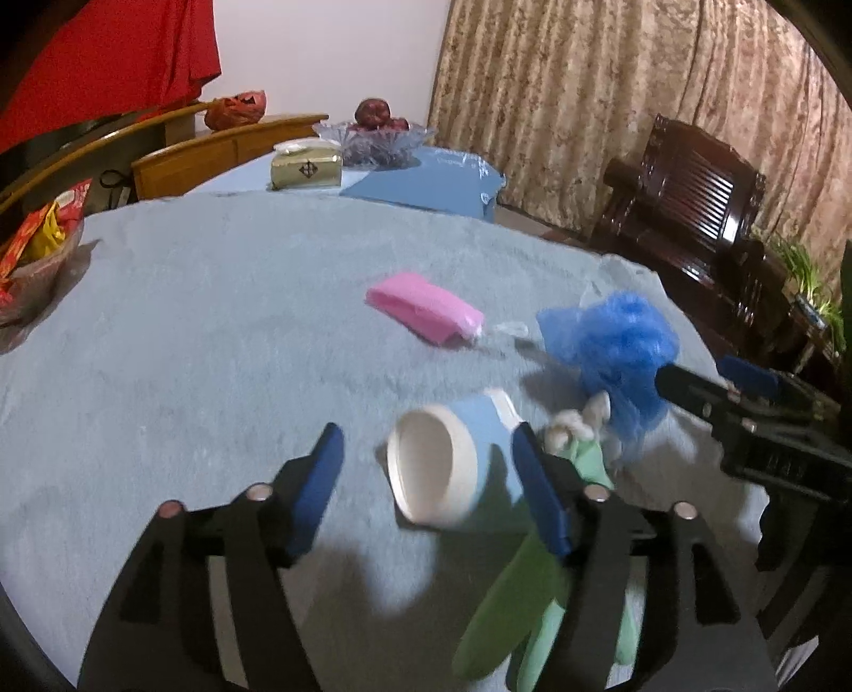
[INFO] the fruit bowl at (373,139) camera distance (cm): 51.1
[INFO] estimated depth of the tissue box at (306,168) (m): 0.426
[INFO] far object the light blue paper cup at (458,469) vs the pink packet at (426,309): pink packet
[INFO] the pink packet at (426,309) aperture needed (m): 0.037
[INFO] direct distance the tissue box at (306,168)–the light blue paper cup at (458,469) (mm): 492
